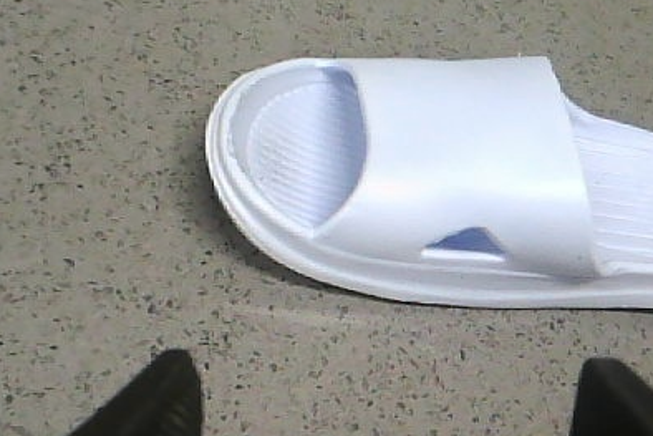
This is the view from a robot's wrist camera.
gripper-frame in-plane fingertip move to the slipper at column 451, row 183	right 0.021 metres, then down 0.025 metres
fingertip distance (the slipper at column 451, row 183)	0.160 metres
